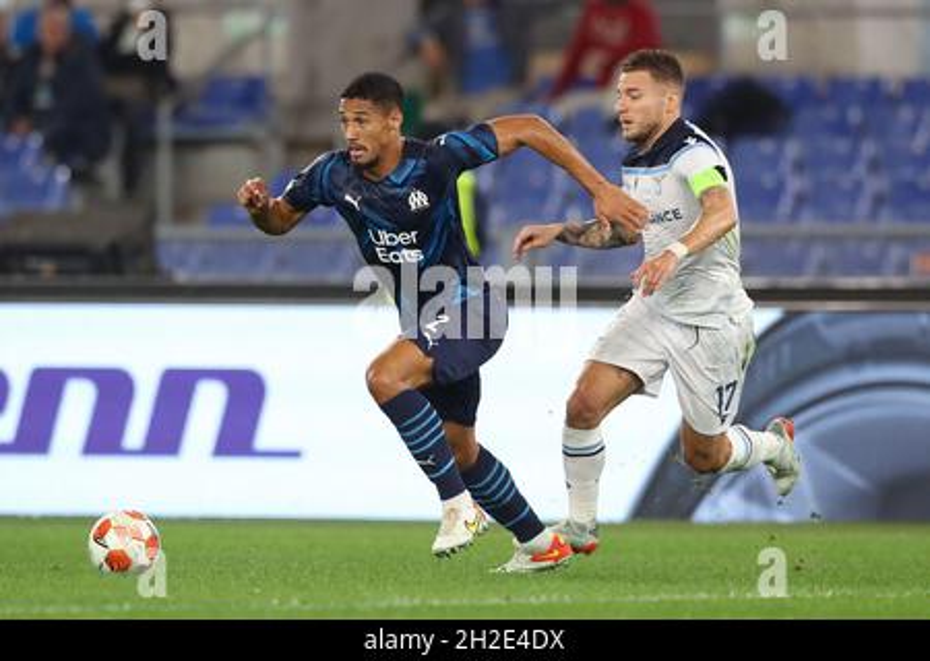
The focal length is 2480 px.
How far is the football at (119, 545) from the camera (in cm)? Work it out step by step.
Opposite edges: (87, 543), (161, 543)
True size ~ 27.9 cm
Apparent size = 161 - 87 = 74 px
Distance = focal length * true size / apparent size = 2480 * 27.9 / 74 = 935.0 cm
